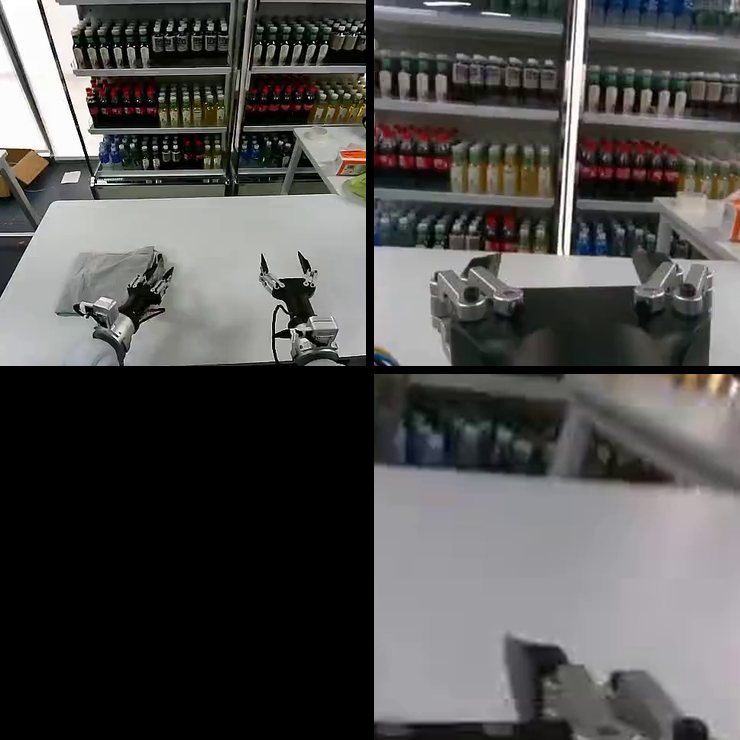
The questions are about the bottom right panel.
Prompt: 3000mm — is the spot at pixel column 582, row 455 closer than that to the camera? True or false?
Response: True.

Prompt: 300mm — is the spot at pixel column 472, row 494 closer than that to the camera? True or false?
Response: False.

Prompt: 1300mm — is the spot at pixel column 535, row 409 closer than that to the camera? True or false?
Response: False.

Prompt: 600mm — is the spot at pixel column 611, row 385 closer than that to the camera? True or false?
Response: False.

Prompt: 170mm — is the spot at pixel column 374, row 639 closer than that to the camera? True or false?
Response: False.

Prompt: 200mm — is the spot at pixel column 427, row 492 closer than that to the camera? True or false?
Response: False.

